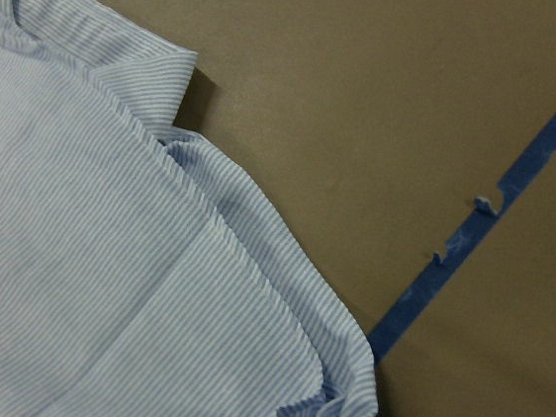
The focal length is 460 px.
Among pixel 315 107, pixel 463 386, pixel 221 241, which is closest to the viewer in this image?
pixel 463 386

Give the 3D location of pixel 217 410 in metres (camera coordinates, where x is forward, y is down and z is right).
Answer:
(0.176, 0.078, -0.023)

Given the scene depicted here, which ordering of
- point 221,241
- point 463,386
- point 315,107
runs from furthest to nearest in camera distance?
1. point 315,107
2. point 221,241
3. point 463,386

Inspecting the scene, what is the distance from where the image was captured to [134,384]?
187 millimetres

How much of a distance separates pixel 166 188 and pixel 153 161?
1.5 centimetres

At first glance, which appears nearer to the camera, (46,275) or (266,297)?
(266,297)

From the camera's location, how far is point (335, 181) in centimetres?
20.7

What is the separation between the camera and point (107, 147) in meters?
0.218

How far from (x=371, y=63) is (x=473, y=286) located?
0.369ft

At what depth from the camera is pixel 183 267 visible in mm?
197

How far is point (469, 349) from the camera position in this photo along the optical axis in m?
0.175

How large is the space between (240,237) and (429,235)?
8.1 centimetres

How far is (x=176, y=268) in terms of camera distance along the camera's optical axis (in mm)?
198

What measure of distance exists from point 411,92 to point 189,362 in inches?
6.02

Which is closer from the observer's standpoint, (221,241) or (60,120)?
(221,241)

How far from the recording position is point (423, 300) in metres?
0.184

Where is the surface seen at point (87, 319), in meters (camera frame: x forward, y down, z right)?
(0.201, 0.048, -0.083)

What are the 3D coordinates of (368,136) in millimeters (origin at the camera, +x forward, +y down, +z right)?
(209, -33, 42)

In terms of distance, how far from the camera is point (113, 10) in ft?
0.887

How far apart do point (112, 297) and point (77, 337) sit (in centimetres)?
2.3

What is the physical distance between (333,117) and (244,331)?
106mm

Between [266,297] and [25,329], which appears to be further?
[25,329]

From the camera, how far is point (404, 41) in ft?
0.715
